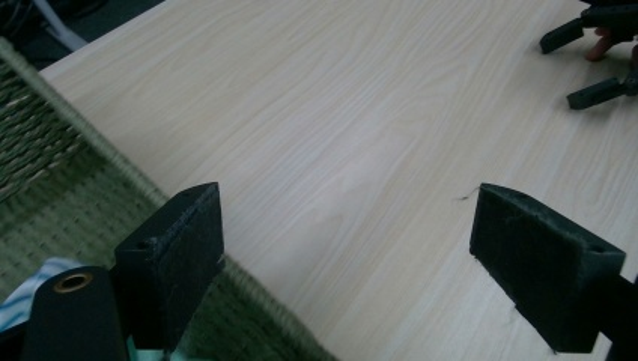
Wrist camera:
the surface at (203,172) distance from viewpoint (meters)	0.30
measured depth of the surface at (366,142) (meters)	0.32
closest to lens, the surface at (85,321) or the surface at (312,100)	surface at (85,321)
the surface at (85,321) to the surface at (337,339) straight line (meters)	0.21
